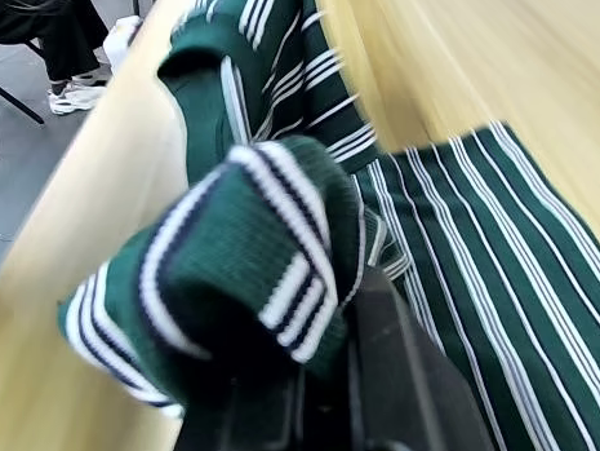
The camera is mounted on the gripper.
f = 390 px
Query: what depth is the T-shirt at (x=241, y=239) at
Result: 5.9 centimetres
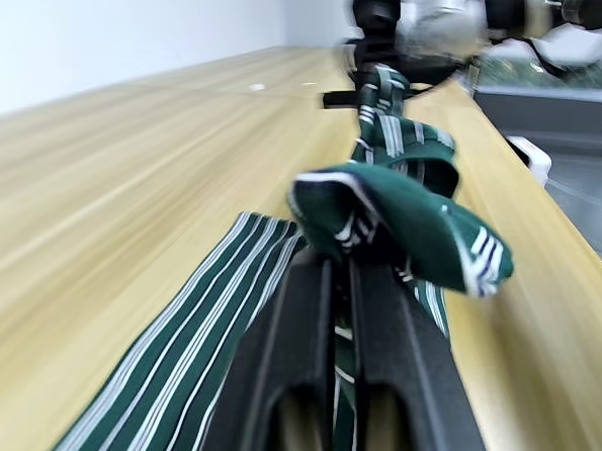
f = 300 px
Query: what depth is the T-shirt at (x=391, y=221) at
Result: 7.1 centimetres
